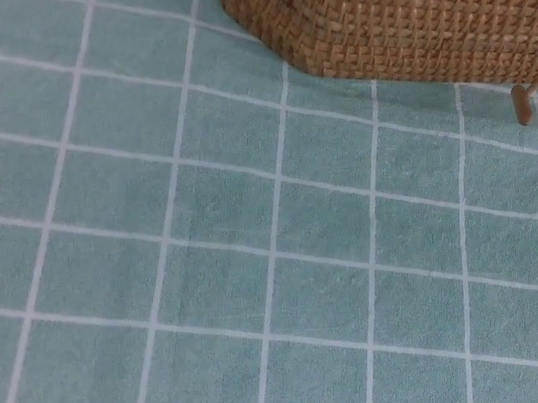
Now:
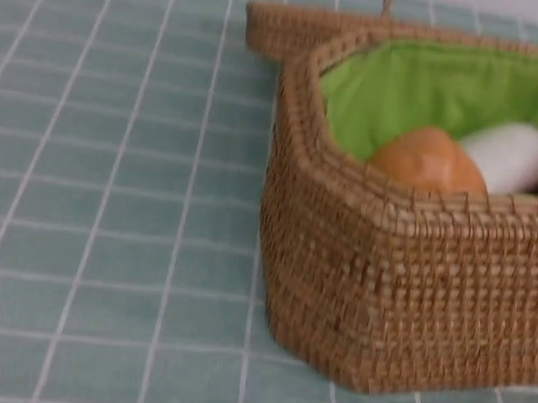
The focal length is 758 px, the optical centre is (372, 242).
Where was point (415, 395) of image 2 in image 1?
[372, 83]
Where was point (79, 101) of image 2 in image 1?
out of view
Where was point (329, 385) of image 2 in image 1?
[282, 64]
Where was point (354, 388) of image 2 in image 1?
[308, 70]
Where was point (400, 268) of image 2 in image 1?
out of view
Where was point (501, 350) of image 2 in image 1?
[465, 44]
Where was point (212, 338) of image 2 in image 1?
[158, 1]
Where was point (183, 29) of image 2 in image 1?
out of view
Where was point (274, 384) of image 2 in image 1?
[224, 58]
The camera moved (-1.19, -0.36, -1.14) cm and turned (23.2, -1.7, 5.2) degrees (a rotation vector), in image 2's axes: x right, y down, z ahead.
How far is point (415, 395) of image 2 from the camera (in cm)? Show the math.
Same point in image 1: (372, 83)
Lens distortion: small
With the camera's turn undone = (372, 83) rotated by (-23.2, 1.7, -5.2) degrees = (394, 393)
Shift in x = 394 - 415 = -21 px
Pixels from centre = 394 - 372 = 22 px
Depth = (focal length * move right - pixels from centre * move ahead) / shift = (758 * (-1.19) - 22 * (-1.14)) / (-21) = (-902.02 - (-25.08)) / (-21) = -876.94 / (-21) = 41.8 cm
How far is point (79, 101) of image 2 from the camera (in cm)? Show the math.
Same point in image 1: out of view, so can't triangulate
Estimated depth ≈ 53.1 cm
